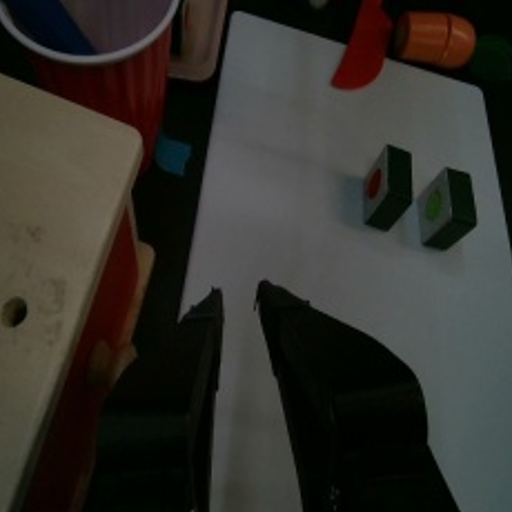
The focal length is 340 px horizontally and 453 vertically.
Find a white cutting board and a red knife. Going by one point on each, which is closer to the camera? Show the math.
White cutting board: at (290, 152), depth ≈ 28.8 cm
Red knife: at (363, 58), depth ≈ 33.7 cm
Depths: 28.8 < 33.7
Closer: white cutting board
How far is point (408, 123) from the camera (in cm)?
31.7
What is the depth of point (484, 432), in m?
0.234
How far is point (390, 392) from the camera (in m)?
0.072
